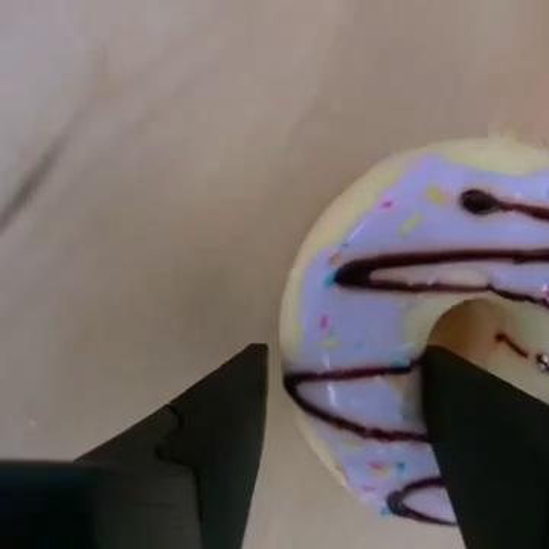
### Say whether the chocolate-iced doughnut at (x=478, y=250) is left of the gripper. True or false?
False

